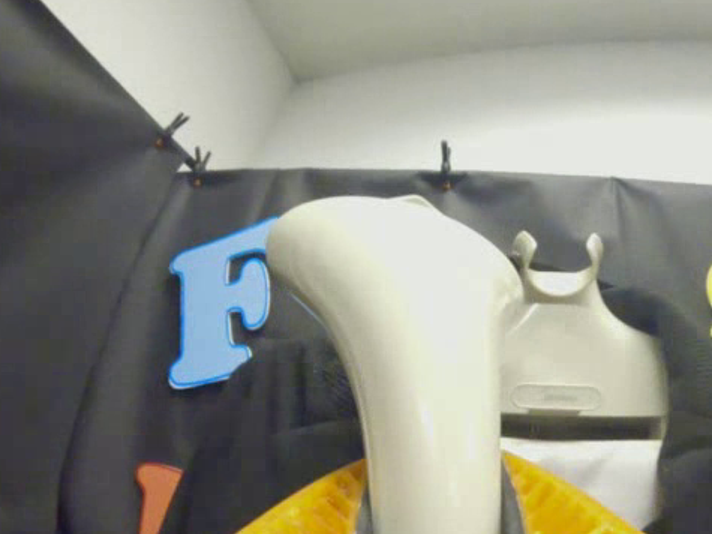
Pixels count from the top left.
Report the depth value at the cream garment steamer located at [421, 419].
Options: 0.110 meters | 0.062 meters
0.110 meters
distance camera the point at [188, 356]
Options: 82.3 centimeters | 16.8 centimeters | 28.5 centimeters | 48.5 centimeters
82.3 centimeters
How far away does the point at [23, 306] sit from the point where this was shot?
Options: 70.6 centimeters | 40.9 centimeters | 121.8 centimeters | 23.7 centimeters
70.6 centimeters
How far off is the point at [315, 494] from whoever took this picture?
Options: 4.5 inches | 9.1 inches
4.5 inches
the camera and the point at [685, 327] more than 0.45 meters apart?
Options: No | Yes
No
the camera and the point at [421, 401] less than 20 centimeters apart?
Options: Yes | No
Yes
